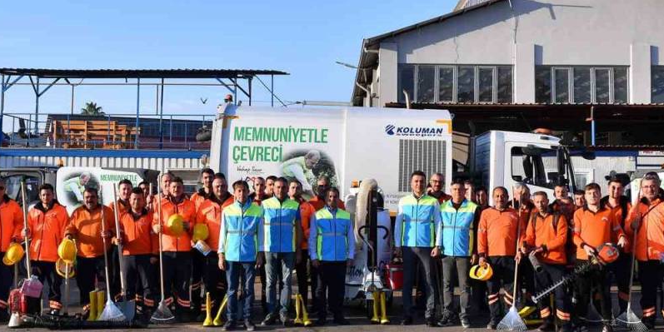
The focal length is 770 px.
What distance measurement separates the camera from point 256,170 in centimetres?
1298

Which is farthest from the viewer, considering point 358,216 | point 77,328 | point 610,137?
point 610,137

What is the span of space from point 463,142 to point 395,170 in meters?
3.17

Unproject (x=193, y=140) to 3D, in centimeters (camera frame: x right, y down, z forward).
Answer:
(-488, -91, 2701)

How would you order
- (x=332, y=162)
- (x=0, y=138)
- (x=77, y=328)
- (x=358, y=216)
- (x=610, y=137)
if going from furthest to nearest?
(x=610, y=137) > (x=0, y=138) > (x=332, y=162) > (x=358, y=216) > (x=77, y=328)

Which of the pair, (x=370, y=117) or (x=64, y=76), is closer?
(x=370, y=117)

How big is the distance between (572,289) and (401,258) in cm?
216

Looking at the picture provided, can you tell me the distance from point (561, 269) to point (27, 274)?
716 centimetres

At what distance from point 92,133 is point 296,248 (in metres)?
18.9

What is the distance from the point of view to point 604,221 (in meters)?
9.41

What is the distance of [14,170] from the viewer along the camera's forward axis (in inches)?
627

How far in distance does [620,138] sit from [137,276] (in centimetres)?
2472

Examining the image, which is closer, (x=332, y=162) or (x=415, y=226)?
(x=415, y=226)

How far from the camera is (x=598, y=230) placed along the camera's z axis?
938 cm

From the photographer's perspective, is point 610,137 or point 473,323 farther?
point 610,137

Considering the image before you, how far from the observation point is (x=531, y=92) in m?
27.1

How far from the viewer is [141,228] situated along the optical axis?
31.8 feet

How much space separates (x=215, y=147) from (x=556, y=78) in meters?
17.8

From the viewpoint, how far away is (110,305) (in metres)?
9.21

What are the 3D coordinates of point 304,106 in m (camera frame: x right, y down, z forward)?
(-0.48, -1.02, 13.26)

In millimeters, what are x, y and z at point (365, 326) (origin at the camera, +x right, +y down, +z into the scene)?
(409, 1994, 9664)

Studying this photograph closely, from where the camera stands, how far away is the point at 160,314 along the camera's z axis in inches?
377

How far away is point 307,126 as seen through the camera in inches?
514
